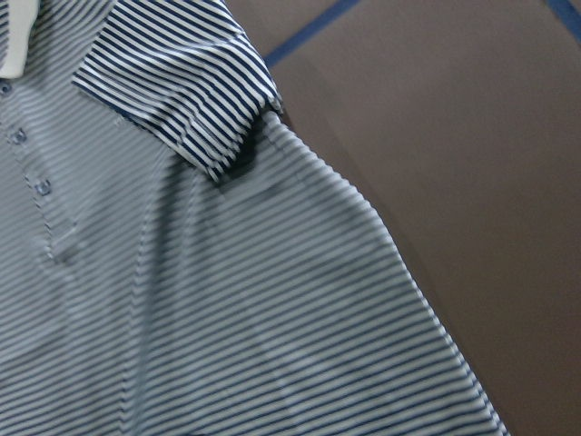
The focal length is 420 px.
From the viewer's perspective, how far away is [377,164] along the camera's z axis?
0.881 feet

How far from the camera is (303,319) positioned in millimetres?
271

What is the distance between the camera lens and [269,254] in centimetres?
28.2

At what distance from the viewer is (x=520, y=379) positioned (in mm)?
237

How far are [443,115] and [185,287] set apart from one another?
20.4 cm

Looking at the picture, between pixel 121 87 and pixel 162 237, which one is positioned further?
pixel 121 87

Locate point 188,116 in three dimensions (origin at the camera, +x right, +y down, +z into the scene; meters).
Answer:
(-0.073, -0.071, 0.297)

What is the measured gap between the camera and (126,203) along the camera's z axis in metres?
0.308

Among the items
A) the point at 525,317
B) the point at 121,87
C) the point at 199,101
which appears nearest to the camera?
the point at 525,317

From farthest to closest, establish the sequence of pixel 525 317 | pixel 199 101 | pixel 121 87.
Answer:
1. pixel 121 87
2. pixel 199 101
3. pixel 525 317

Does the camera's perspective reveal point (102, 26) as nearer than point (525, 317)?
No

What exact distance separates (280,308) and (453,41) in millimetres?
202

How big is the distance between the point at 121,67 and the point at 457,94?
0.243 metres

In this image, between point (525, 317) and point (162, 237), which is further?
point (162, 237)

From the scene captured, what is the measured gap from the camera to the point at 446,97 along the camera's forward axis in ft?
0.852

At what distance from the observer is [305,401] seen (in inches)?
10.45

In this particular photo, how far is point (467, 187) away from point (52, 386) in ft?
1.085

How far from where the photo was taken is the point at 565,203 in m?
0.237

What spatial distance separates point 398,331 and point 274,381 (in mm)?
86

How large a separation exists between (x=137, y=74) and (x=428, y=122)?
0.213 metres

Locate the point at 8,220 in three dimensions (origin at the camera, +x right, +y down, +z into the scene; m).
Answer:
(-0.232, 0.003, 0.344)

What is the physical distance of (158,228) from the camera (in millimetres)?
300

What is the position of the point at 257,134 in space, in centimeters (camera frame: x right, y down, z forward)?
(-2.3, -5.5, 28.1)
